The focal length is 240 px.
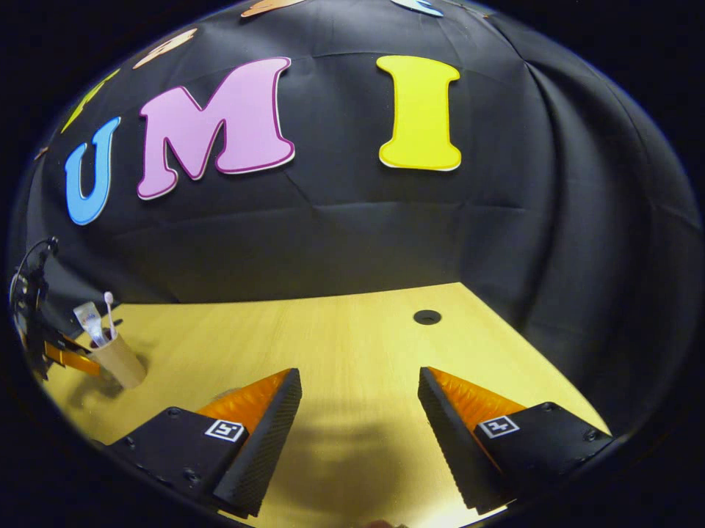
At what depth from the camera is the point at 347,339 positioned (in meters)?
0.36

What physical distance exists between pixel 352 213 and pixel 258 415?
40.2 centimetres

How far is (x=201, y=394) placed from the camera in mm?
227

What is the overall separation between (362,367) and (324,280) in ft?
0.83

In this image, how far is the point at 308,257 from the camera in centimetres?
47.3

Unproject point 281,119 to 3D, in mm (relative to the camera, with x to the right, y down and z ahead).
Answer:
(-126, -298, 337)

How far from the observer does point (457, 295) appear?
46.2 centimetres

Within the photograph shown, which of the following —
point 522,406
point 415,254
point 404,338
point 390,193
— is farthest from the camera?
point 415,254

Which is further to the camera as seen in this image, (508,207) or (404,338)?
(508,207)

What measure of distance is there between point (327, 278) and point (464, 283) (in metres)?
0.33

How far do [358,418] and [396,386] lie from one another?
66mm

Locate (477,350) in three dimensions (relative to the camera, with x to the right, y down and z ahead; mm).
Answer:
(182, 141, 286)

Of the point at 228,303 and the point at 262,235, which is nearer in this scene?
the point at 262,235

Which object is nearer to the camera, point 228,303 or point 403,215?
point 403,215

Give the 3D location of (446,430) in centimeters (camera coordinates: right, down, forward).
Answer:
(4.4, 8.6, 7.6)

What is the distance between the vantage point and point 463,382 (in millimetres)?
109

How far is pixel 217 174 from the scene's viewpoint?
14.46 inches

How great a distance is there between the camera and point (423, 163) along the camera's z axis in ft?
1.29

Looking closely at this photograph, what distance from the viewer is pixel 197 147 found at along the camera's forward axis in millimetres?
329

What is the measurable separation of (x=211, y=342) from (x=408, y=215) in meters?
0.46

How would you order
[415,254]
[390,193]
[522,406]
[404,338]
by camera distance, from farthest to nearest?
[415,254] → [390,193] → [404,338] → [522,406]

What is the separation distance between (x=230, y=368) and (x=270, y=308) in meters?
0.21

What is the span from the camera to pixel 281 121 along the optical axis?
339 millimetres
